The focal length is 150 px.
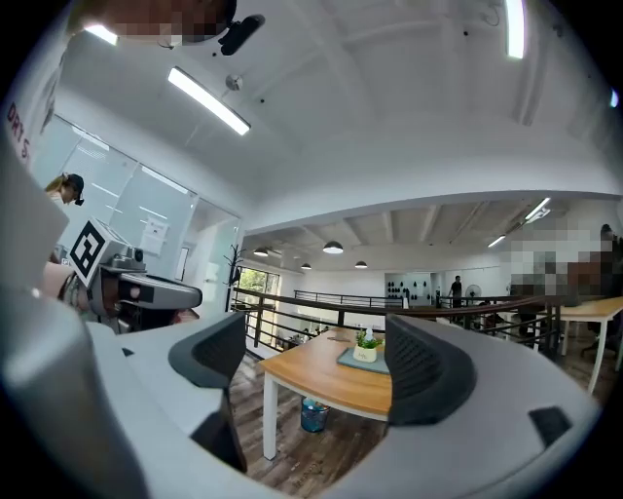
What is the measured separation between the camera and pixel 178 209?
180.7 cm

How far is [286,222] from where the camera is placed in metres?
2.342

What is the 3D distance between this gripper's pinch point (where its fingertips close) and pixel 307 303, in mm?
1805

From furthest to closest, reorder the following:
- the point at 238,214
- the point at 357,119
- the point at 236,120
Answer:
the point at 238,214 > the point at 357,119 > the point at 236,120

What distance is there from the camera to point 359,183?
1827 mm

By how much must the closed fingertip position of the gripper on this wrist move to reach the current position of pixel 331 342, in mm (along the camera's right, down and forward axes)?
(140, 625, 833)

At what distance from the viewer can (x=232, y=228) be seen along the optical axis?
2762 millimetres

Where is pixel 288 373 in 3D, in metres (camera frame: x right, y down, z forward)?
(-0.101, 0.532, 0.506)

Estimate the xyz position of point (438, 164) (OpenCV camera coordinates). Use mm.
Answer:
(1518, -1001, 1323)

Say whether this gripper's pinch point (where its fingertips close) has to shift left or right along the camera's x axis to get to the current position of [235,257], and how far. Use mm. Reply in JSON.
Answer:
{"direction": "left", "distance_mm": 1360}

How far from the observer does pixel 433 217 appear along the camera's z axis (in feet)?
12.394

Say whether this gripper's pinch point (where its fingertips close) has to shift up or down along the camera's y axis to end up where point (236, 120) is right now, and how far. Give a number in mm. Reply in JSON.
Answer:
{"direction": "up", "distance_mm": 1581}

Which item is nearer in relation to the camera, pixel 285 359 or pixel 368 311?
pixel 285 359

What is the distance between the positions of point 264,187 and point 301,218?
1600mm

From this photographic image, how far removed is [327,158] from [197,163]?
239.8cm

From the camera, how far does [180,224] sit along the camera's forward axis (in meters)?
1.821

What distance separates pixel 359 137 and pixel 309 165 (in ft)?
3.293

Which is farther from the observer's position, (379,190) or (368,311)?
(379,190)

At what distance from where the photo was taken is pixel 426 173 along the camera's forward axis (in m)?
1.378

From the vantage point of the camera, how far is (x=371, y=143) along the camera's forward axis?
192.4 cm

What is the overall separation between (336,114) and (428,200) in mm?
1968

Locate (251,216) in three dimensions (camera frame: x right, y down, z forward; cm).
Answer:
(-128.4, -63.6, 294.4)

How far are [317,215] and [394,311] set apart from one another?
1499mm

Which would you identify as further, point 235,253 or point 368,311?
point 235,253

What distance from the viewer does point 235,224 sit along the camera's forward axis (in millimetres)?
2762

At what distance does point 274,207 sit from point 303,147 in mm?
1358

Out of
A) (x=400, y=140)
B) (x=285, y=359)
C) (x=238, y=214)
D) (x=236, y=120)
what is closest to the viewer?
(x=285, y=359)
